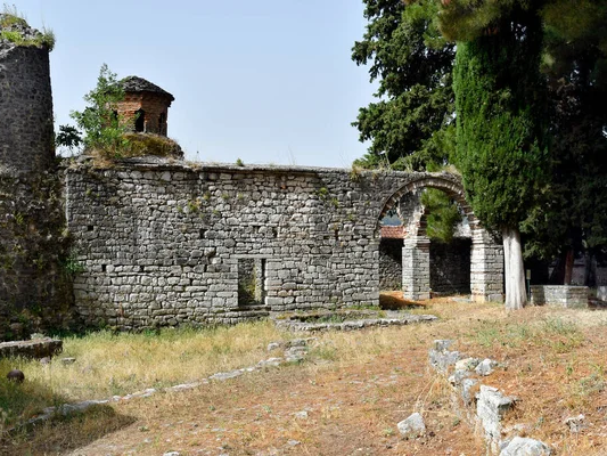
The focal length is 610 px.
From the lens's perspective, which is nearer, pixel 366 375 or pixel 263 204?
pixel 366 375

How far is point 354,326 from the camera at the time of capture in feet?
45.0

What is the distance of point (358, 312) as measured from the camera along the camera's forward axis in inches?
621

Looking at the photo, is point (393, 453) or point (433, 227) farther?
point (433, 227)

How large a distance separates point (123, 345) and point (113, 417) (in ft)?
15.6

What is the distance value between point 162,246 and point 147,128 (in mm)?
6396

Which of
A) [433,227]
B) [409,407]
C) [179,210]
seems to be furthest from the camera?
[433,227]

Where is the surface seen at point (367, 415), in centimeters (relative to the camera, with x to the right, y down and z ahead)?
(72, 212, 685)

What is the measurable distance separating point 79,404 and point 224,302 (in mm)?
7128

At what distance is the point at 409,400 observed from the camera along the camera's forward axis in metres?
7.16

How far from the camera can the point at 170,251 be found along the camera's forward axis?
591 inches

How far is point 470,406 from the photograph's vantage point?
19.9 feet

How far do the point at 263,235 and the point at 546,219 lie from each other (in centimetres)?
1077

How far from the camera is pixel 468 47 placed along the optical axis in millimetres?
16316

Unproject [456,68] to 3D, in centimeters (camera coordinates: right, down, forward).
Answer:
(421, -438, 1678)

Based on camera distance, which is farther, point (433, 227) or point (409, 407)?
point (433, 227)

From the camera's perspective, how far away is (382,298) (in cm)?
1953

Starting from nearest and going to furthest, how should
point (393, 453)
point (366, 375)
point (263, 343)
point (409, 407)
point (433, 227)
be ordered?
point (393, 453), point (409, 407), point (366, 375), point (263, 343), point (433, 227)

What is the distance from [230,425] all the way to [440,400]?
2.44m

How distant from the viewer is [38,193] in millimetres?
14016

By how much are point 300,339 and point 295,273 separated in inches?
163

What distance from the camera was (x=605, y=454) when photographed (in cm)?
439

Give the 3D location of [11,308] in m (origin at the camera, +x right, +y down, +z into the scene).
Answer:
(-6.46, 1.78, 13.31)
